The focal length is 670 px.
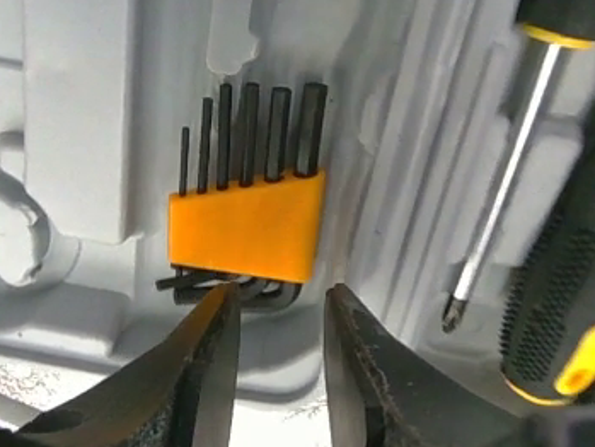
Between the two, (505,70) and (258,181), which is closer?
(505,70)

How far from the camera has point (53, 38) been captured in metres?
0.135

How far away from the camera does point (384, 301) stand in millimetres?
156

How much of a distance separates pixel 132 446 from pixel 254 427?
15.5 cm

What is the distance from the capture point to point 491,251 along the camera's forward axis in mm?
153

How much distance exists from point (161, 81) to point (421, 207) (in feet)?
0.204

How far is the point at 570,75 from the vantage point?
13.5 cm

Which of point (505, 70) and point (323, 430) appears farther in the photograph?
point (323, 430)

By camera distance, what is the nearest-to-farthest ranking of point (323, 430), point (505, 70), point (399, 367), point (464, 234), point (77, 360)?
point (399, 367)
point (505, 70)
point (464, 234)
point (77, 360)
point (323, 430)

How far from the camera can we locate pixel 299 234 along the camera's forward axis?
0.158m

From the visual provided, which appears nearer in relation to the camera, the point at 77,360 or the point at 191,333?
the point at 191,333

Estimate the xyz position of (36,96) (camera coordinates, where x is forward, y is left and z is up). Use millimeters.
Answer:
(141, 56, 27)

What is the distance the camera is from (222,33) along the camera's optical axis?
0.137 metres

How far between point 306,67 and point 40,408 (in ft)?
0.465

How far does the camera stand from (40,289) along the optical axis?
0.175 m

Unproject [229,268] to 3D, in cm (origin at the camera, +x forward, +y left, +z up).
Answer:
(15.9, 1.6, -1.1)

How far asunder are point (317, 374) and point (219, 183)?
5.5cm

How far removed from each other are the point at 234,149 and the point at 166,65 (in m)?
0.024

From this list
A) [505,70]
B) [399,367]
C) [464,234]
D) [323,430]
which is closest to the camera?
[399,367]

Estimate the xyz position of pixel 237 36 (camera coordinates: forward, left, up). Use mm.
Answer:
(137, 12, 39)

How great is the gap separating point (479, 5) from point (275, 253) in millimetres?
71

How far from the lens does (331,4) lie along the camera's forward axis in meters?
0.139

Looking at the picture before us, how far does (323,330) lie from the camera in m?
0.167
